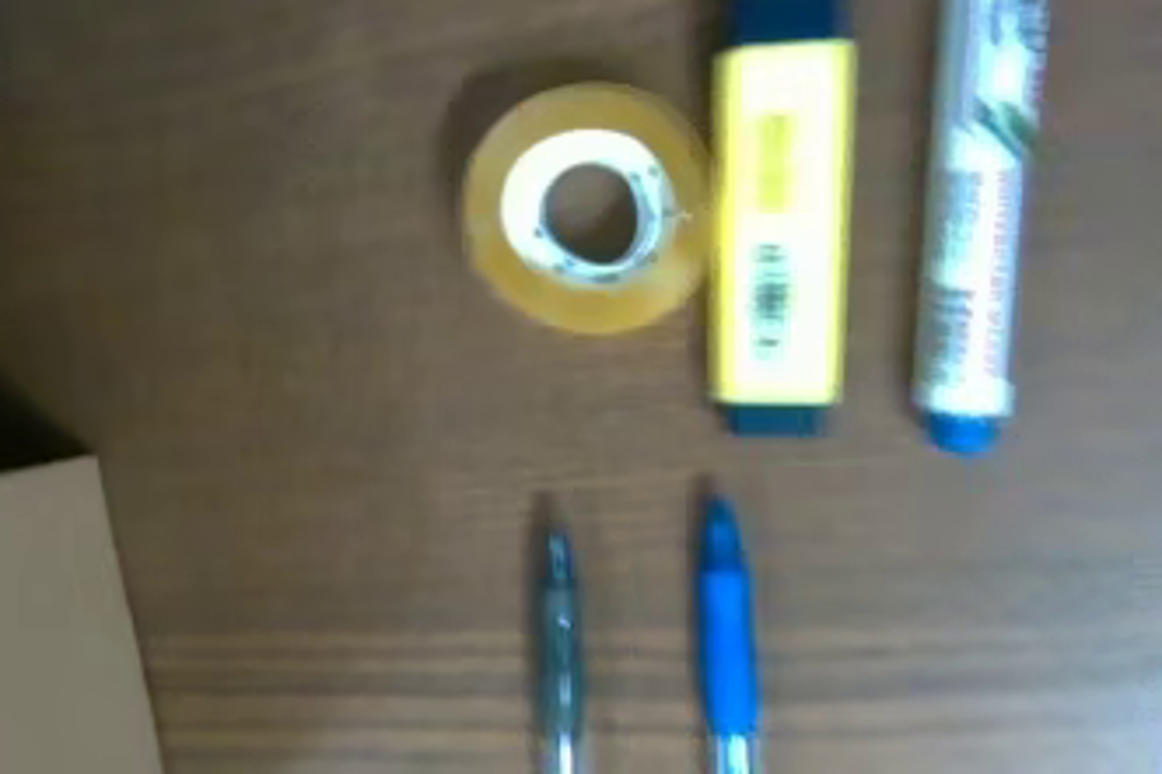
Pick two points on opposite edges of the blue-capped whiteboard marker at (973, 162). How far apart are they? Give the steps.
True size: about 1.8 cm
Edges: (932, 159), (1026, 168)
Size in pixels = sqrt((1026 - 932)^2 + (168 - 159)^2) = 94 px
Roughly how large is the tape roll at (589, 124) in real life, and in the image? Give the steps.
True size: about 5.4 cm
Edges: (586, 85), (586, 334)
Size in pixels = 334 - 85 = 249 px
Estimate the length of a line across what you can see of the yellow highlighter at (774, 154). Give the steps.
True size: about 2.7 cm
Edges: (717, 154), (847, 156)
Size in pixels = sqrt((847 - 717)^2 + (156 - 154)^2) = 130 px
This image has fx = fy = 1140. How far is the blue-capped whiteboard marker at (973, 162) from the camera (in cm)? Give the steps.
Depth = focal length * true size / size in pixels = 1140 * 1.8 / 94 = 21.8 cm
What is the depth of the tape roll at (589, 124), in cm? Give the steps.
Depth = focal length * true size / size in pixels = 1140 * 5.4 / 249 = 24.7 cm
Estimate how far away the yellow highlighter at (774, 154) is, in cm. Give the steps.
Depth = focal length * true size / size in pixels = 1140 * 2.7 / 130 = 23.7 cm
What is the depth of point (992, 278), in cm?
23.6
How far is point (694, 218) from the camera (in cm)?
24.7
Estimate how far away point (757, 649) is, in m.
0.279
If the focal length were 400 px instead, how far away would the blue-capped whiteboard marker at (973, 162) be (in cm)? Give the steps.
Depth = focal length * true size / size in pixels = 400 * 1.8 / 94 = 7.7 cm
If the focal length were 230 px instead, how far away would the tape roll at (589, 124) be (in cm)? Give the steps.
Depth = focal length * true size / size in pixels = 230 * 5.4 / 249 = 5.0 cm
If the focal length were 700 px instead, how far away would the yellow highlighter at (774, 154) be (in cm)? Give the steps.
Depth = focal length * true size / size in pixels = 700 * 2.7 / 130 = 14.5 cm
